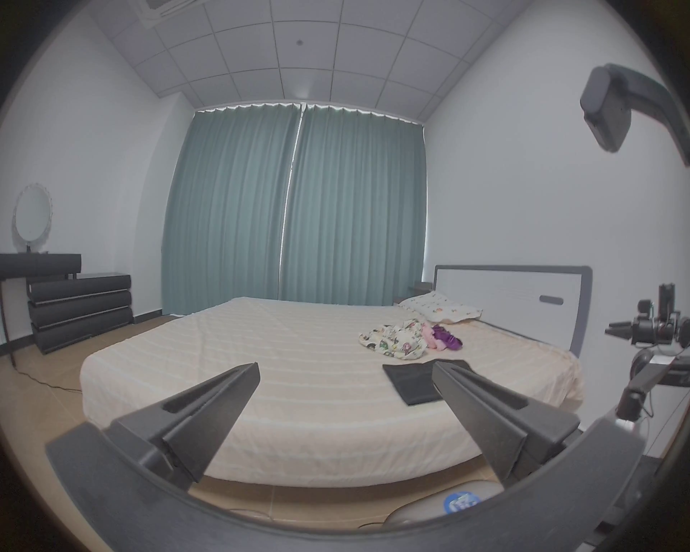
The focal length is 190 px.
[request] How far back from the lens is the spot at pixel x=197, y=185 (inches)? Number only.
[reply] 70.4
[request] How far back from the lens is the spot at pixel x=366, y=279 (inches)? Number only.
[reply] 83.9
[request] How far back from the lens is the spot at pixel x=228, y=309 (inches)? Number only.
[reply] 46.5
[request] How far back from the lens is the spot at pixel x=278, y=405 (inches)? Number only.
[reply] 15.3
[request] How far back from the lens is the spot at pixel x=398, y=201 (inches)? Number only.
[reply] 84.0
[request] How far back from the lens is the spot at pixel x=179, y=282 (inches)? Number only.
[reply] 71.5
